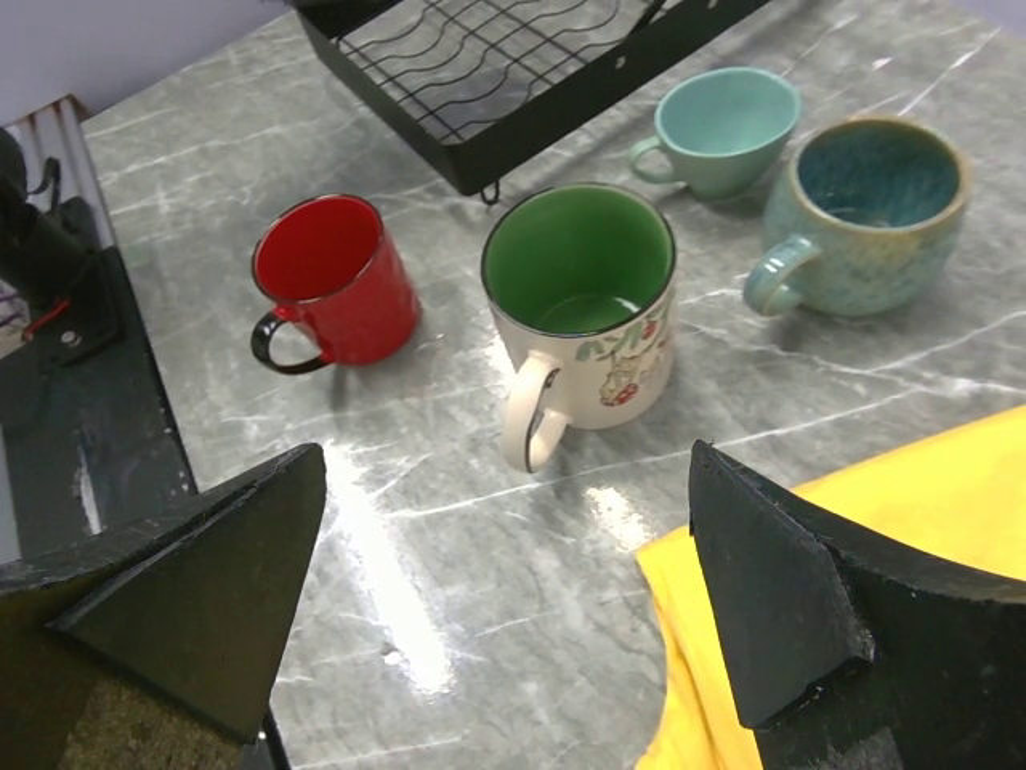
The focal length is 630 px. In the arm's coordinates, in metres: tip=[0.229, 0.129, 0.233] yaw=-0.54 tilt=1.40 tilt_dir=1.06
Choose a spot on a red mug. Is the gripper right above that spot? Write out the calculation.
Red mug: at (326, 260)
Where the gripper would land: (593, 620)
Error right in the picture ≈ -0.172 m
Error up in the picture ≈ 0.237 m
Picture right, in the arm's axes = (cos(yaw), sin(yaw)) = (cos(-0.54), sin(-0.54)) = (0.858, -0.514)
Picture up, in the arm's axes = (-sin(yaw), cos(yaw)) = (0.514, 0.858)
Move = error right × picture right + error up × picture up = -0.172 × (0.858, -0.514) + 0.237 × (0.514, 0.858) = (-0.026, 0.292) m
Goal = tip + move = (0.229, 0.129) + (-0.026, 0.292) = (0.203, 0.421) m
Distance to move = √((-0.026)² + 0.292²) = 0.293 m
Lined up (within 0.02 m)? 0.293 ≥ 0.02, so no
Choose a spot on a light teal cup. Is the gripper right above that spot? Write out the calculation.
Light teal cup: at (725, 124)
Where the gripper would land: (593, 620)
Error right in the picture ≈ 0.117 m
Error up in the picture ≈ 0.337 m
Picture right, in the arm's axes = (cos(yaw), sin(yaw)) = (cos(-0.54), sin(-0.54)) = (0.858, -0.514)
Picture up, in the arm's axes = (-sin(yaw), cos(yaw)) = (0.514, 0.858)
Move = error right × picture right + error up × picture up = 0.117 × (0.858, -0.514) + 0.337 × (0.514, 0.858) = (0.274, 0.229) m
Goal = tip + move = (0.229, 0.129) + (0.274, 0.229) = (0.503, 0.358) m
Distance to move = √(0.274² + 0.229²) = 0.357 m
Lined up (within 0.02 m)? 0.357 ≥ 0.02, so no
